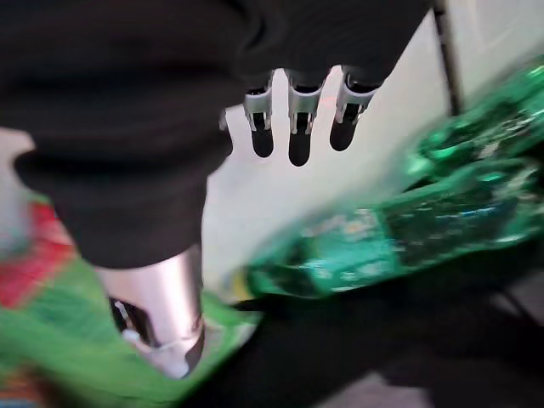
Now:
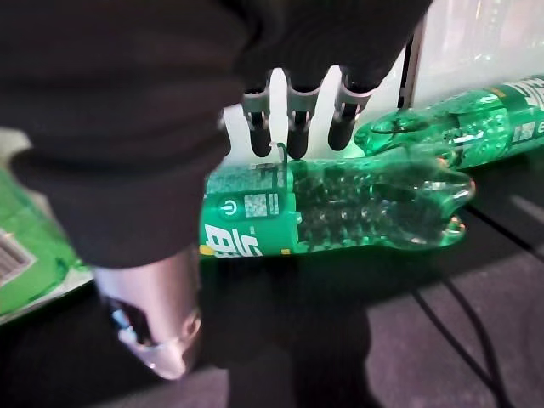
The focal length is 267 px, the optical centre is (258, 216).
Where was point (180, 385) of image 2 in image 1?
[344, 400]
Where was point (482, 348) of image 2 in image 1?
out of view
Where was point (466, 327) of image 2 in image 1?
out of view
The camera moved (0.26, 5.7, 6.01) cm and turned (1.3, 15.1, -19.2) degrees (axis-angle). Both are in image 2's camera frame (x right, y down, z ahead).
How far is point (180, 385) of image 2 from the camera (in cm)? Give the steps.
Same point in image 1: (344, 400)
Lens distortion: small
Without the rotation = (344, 400) rotated by (-1.3, -15.1, 19.2) degrees = (208, 412)
Parallax in x = 208 - 180 = 28 px
Pixels from centre = 208 - 258 = -50 px
Depth = (focal length * move right - pixels from centre * move ahead) / parallax = (267 * 0.26 - (-50) * 6.01) / 28 = (69.42 - (-300.5)) / 28 = 369.92 / 28 = 13.2 cm
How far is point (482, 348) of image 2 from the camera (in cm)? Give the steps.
Same point in image 1: out of view, so can't triangulate
Estimated depth: about 12.9 cm
